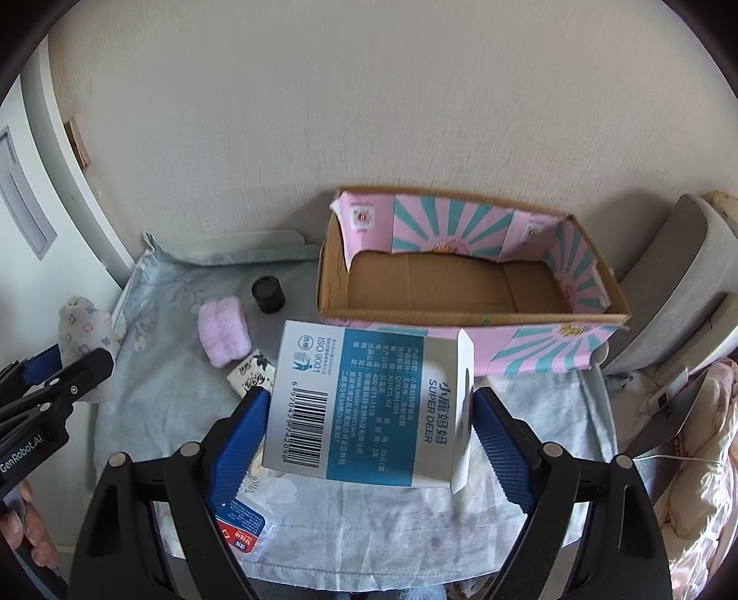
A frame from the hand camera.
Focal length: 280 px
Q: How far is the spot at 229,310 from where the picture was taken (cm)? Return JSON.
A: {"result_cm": 28.1}
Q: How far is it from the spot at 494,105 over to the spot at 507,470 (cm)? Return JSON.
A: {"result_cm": 30.9}
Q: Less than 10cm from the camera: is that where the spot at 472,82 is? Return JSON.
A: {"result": false}
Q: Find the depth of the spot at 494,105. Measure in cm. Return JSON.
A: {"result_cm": 20.9}
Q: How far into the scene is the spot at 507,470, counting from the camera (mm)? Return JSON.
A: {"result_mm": 75}
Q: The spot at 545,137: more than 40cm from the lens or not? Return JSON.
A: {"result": false}
